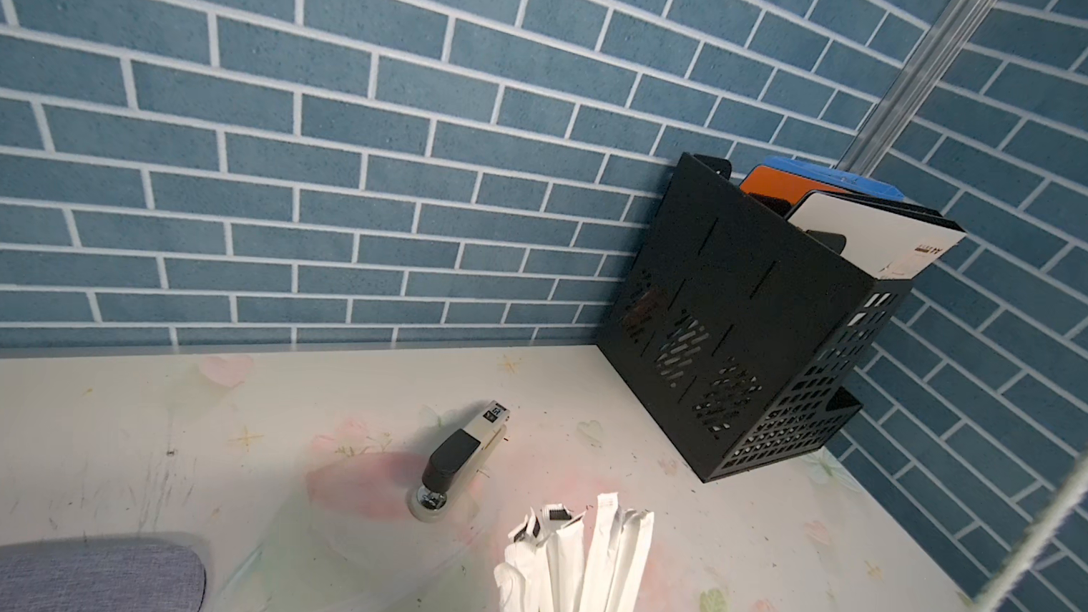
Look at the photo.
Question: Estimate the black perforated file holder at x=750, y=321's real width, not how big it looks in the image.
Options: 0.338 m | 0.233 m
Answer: 0.338 m

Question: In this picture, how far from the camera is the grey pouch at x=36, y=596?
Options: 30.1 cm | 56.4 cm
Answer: 30.1 cm

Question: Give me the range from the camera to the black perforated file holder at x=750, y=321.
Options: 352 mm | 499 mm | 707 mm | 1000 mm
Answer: 499 mm

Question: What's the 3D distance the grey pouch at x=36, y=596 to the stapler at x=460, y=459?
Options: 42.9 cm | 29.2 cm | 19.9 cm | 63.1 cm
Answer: 29.2 cm

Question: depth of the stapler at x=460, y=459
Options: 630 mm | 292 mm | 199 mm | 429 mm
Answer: 429 mm

